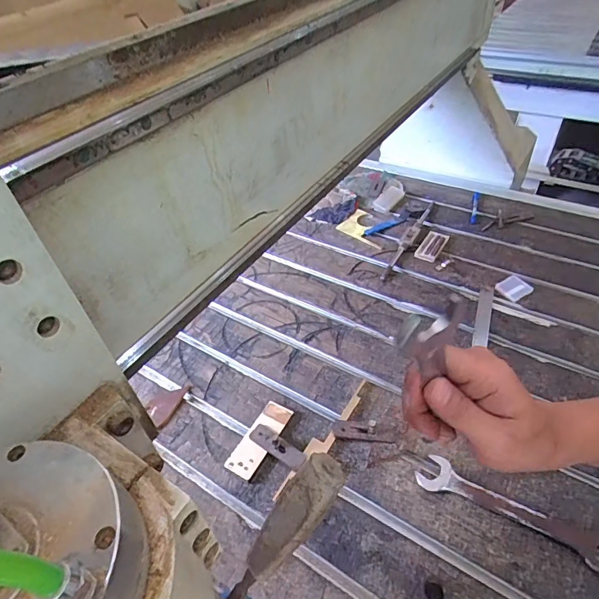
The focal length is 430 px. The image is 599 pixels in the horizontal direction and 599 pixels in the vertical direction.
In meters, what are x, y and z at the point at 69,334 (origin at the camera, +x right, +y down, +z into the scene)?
(-0.121, 0.019, 0.224)

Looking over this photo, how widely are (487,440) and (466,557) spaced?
39.7 centimetres

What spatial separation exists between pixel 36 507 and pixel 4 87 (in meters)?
0.27

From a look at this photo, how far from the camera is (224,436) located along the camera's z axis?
71.0 cm

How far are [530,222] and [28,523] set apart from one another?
3.767ft

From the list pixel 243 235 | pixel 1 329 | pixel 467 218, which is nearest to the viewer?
pixel 1 329

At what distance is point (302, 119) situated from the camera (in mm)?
539

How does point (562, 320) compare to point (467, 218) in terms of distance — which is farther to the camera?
point (467, 218)

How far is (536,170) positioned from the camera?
2.16 m

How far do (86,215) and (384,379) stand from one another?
57.7cm

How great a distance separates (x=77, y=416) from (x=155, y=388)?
0.57m

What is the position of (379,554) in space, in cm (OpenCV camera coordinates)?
(10.7, 34.0, 56.9)

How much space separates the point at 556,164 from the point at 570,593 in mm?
2112

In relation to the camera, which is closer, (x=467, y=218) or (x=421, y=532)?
(x=421, y=532)

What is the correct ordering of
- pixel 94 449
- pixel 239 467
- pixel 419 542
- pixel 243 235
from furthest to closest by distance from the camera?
1. pixel 239 467
2. pixel 419 542
3. pixel 243 235
4. pixel 94 449

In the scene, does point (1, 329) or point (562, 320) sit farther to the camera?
point (562, 320)

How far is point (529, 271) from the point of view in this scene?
3.057 ft

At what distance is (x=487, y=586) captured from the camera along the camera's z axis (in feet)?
1.76

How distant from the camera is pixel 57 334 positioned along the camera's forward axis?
0.719 ft

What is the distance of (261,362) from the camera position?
2.679 feet

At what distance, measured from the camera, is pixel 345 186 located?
1.23 meters

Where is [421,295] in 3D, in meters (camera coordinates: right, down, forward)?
(0.262, -0.009, 0.911)

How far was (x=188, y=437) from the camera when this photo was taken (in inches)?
28.07
